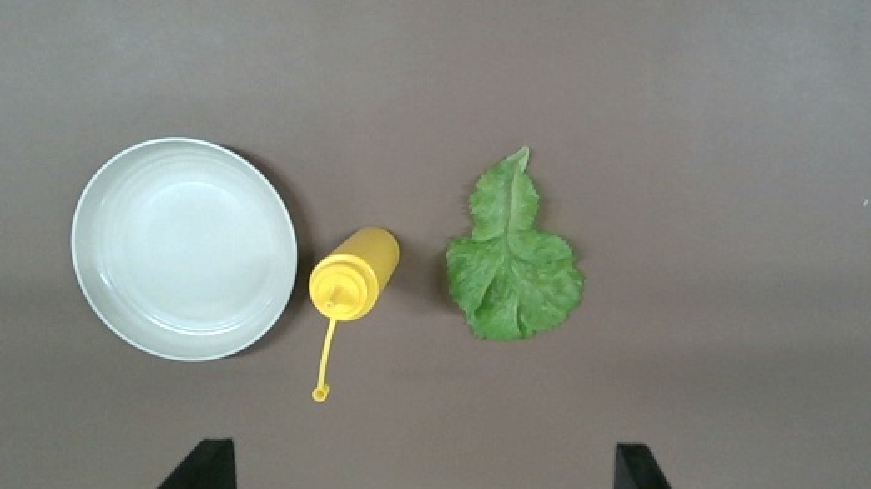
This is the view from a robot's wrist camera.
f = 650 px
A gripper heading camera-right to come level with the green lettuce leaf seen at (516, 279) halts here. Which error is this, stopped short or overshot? stopped short
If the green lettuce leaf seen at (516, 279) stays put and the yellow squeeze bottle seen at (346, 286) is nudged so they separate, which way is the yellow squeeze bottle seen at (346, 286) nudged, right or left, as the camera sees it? left
